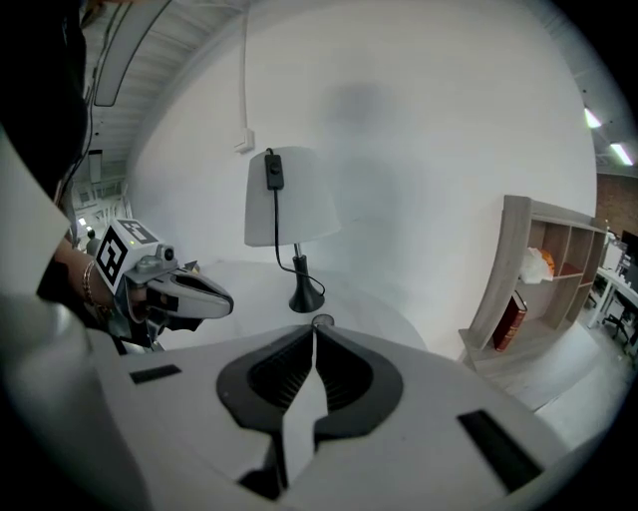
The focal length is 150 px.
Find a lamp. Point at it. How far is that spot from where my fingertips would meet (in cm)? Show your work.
Where the fingertips would meet: pixel (307, 322), depth ~ 10.7 cm
Lamp: pixel (286, 180), depth ~ 22.5 cm
Ahead = object depth - fingertip depth = 22.5 - 10.7 = 11.8 cm
Right of the fingertips ~ -4.1 cm
Down from the fingertips ~ -16.7 cm
Total distance = sqrt(ahead**2 + right**2 + down**2) = sqrt(11.8**2 + (-4.1)**2 + (-16.7)**2) = 20.9 cm
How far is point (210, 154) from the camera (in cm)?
64.2
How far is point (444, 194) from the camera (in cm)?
39.4
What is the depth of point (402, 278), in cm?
53.6
